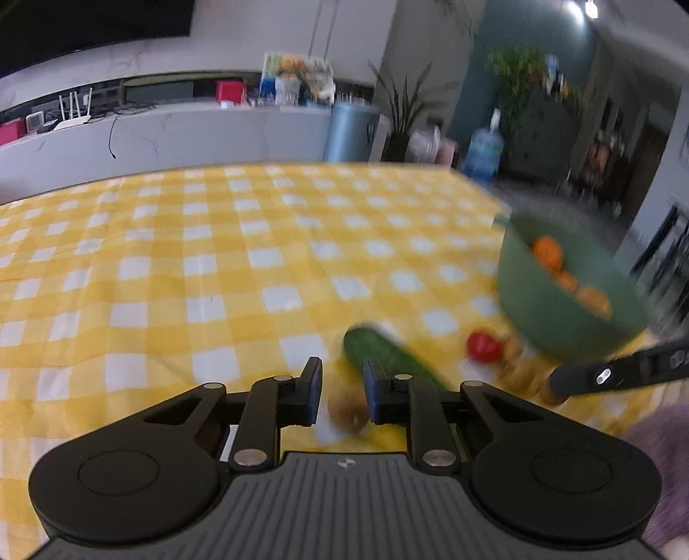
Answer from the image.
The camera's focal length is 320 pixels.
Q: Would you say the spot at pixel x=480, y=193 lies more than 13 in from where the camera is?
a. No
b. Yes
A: b. Yes
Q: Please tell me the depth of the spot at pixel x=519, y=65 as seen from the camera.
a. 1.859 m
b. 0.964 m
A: a. 1.859 m
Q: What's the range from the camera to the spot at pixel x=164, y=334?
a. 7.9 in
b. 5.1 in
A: a. 7.9 in
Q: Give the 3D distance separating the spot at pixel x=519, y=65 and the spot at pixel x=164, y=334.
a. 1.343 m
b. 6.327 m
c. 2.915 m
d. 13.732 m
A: c. 2.915 m
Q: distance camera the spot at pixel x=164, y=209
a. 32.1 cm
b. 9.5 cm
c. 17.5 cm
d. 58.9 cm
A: a. 32.1 cm
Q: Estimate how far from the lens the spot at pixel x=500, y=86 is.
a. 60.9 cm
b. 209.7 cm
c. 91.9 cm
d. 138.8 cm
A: b. 209.7 cm
